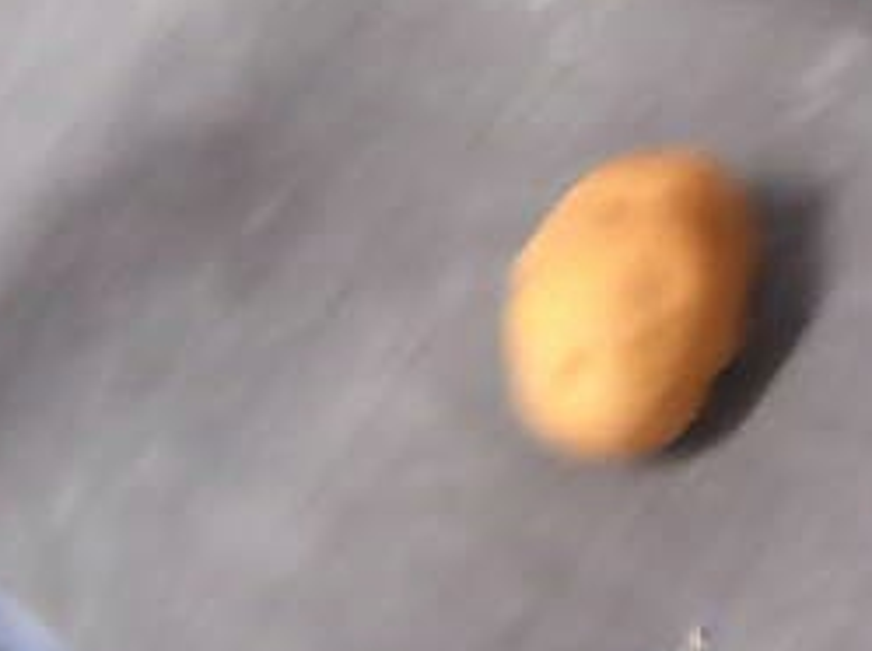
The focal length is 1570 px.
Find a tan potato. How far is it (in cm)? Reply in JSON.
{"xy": [628, 281], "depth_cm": 42.7}
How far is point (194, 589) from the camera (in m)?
0.50
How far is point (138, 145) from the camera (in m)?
0.62
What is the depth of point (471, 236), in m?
0.53
